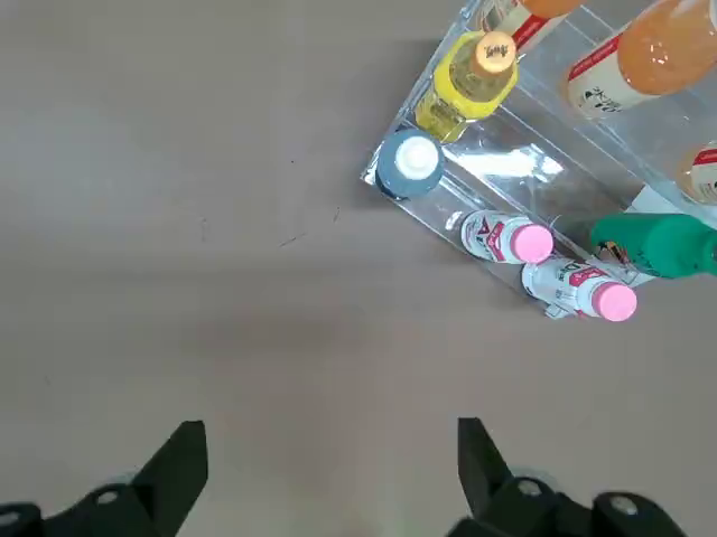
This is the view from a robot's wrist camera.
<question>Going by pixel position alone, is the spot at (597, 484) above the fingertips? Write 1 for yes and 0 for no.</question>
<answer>0.</answer>
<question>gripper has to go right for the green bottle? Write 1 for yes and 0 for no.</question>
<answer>1</answer>
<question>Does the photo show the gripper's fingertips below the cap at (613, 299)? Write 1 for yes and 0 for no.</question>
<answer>1.</answer>
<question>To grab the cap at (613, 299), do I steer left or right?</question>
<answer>Right.</answer>
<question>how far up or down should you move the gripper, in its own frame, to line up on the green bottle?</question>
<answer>Up 48mm.</answer>
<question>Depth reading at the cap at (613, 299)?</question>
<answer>441mm.</answer>
